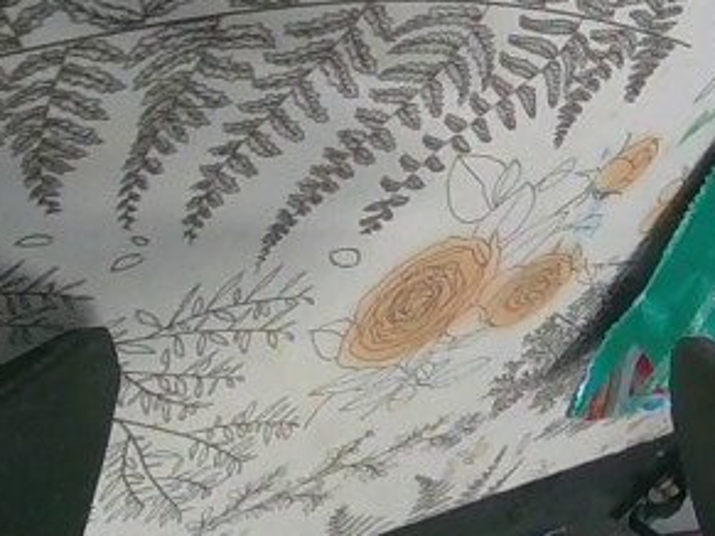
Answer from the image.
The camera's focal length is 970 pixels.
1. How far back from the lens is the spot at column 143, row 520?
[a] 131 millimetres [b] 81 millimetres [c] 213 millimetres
c
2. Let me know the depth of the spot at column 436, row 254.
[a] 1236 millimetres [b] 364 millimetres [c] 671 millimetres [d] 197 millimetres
d
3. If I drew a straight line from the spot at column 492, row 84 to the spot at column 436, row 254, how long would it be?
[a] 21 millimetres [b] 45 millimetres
b
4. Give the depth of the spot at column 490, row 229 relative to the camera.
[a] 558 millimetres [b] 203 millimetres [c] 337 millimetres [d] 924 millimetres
b
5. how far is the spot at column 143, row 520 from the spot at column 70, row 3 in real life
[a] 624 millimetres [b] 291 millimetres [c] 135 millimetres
c
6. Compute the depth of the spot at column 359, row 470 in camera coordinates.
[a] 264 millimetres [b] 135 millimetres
a
